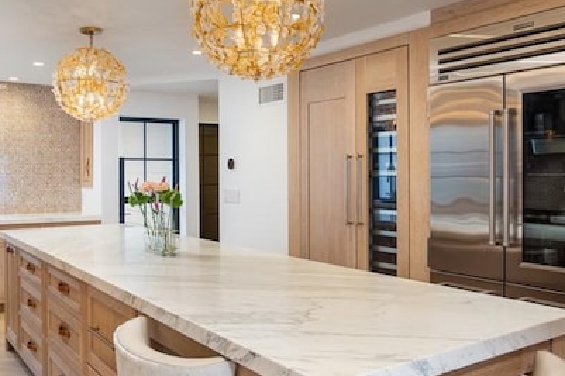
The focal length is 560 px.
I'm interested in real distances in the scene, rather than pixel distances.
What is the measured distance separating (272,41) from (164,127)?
4.71 metres

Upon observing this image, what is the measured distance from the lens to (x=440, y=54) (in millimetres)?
3483

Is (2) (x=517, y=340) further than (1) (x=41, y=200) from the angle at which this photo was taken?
No

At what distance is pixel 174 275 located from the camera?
7.64 feet

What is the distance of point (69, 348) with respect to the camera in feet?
8.72

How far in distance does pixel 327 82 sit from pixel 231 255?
1921mm

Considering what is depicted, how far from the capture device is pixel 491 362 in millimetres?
1611

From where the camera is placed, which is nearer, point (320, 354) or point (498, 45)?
point (320, 354)

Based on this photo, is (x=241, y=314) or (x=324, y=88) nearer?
(x=241, y=314)

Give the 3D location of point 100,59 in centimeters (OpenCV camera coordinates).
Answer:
(-112, -79, 339)

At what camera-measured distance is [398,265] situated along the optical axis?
384cm

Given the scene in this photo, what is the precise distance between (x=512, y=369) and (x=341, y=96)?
9.16 ft

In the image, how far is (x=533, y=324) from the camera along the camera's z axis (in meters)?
1.66

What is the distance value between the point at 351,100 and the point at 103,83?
1749mm

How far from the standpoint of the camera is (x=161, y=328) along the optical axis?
1934 mm

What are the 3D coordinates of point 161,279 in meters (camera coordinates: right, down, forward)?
(-0.49, 0.37, 2.23)

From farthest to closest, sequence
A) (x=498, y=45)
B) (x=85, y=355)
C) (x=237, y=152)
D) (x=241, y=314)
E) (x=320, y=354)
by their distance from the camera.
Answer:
(x=237, y=152), (x=498, y=45), (x=85, y=355), (x=241, y=314), (x=320, y=354)

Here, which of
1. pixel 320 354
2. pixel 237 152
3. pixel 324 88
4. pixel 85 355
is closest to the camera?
pixel 320 354

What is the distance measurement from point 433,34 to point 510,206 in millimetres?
1159

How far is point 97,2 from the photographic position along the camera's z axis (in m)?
3.16

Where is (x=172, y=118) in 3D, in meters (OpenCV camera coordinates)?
(-1.29, -0.81, 6.48)

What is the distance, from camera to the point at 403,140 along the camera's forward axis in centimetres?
375

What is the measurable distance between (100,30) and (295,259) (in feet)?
7.11
